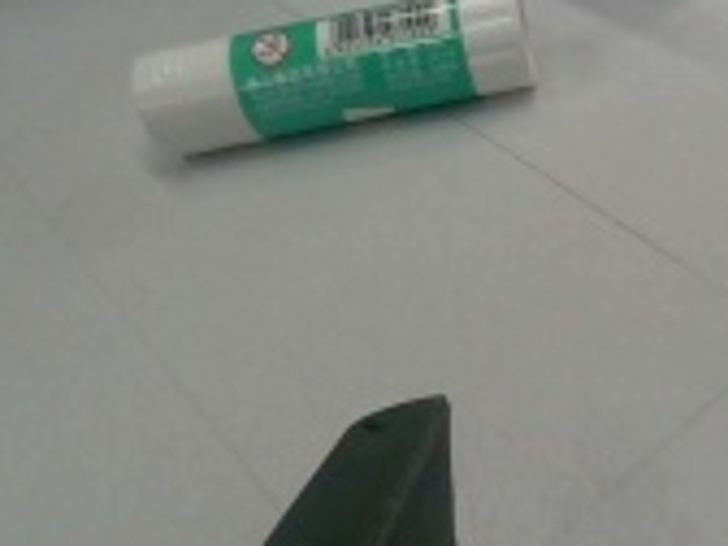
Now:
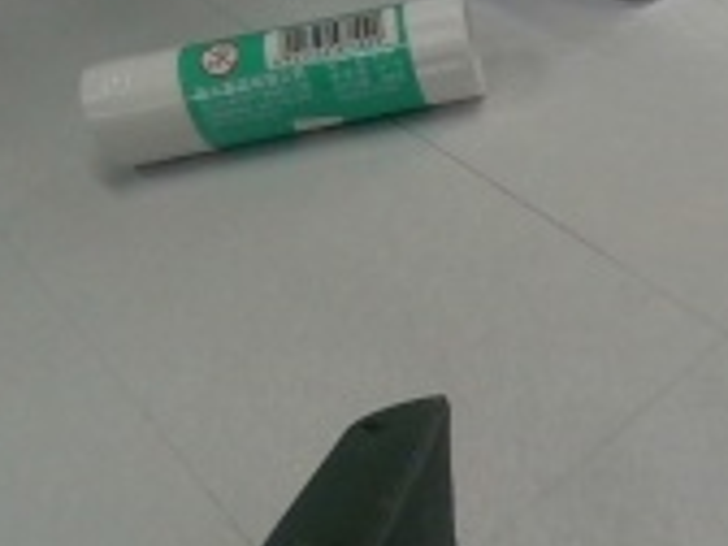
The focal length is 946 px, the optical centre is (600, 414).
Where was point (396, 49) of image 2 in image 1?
[448, 39]
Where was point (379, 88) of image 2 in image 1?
[430, 79]
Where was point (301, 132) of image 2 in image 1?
[350, 122]
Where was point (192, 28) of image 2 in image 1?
[243, 16]
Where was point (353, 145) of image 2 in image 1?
[404, 135]
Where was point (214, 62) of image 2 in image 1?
[265, 52]
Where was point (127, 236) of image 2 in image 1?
[179, 226]
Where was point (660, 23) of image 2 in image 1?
[716, 12]
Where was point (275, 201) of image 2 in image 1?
[326, 192]
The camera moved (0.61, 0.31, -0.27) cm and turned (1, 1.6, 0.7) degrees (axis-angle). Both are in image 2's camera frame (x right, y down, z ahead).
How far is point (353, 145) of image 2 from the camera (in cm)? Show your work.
In image 1: (404, 135)
Lens distortion: small
With the camera's turn undone = (404, 135) rotated by (-1, -1.6, -0.7) degrees = (374, 154)
Shift in x = 374 - 353 = 21 px
Pixels from centre = 374 - 600 = -226 px
Depth = (focal length × move right - pixels from centre × move ahead) / shift = (946 × 0.61 - (-226) × (-0.27)) / 21 = (577.06 - 61.02) / 21 = 516.04 / 21 = 24.6 cm
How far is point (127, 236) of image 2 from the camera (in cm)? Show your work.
In image 1: (179, 226)
Lens distortion: small
With the camera's turn undone = (179, 226) rotated by (-1, -1.6, -0.7) degrees = (146, 246)
Shift in x = 146 - 127 = 19 px
Pixels from centre = 146 - 600 = -454 px
Depth = (focal length × move right - pixels from centre × move ahead) / shift = (946 × 0.61 - (-454) × (-0.27)) / 19 = (577.06 - 122.58) / 19 = 454.48 / 19 = 23.9 cm
